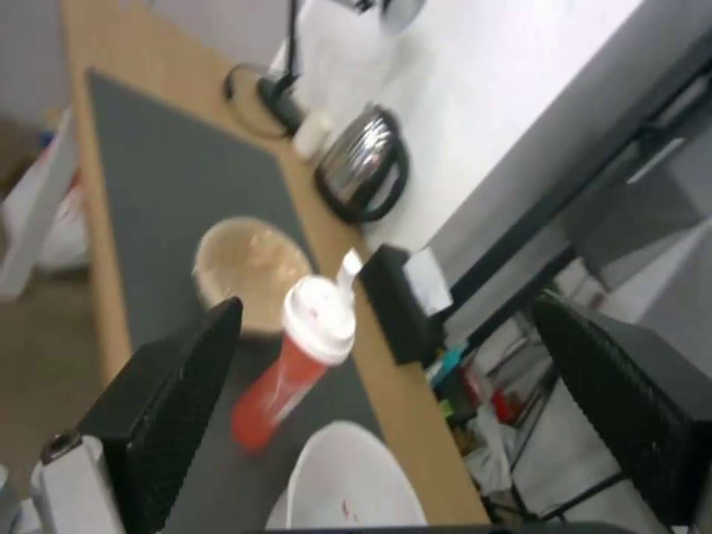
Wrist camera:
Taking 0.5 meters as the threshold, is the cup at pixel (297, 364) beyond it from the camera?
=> no
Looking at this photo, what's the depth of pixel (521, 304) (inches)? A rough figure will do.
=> about 55 inches
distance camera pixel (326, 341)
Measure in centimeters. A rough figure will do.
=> about 37 centimeters
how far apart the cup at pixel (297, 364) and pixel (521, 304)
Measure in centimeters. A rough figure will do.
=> about 124 centimeters
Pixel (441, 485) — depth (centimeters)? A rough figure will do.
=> about 74 centimeters
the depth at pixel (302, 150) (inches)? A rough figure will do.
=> about 39 inches
